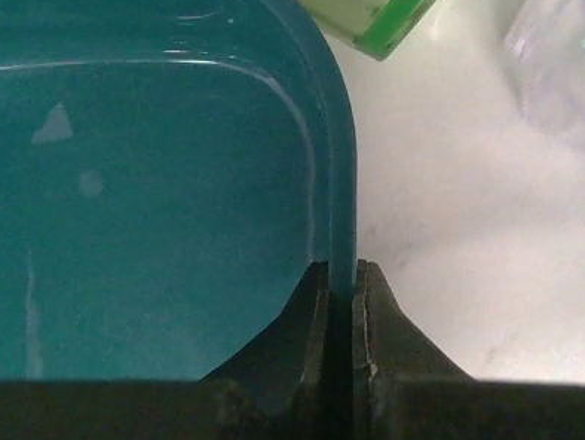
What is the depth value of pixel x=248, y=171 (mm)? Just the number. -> 189
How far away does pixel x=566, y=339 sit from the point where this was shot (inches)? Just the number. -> 7.5
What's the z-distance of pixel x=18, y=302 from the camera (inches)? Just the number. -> 7.9
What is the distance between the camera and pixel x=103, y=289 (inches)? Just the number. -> 7.7
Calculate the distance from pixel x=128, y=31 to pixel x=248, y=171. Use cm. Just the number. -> 5.6
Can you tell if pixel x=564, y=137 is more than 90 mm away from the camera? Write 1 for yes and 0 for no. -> 1
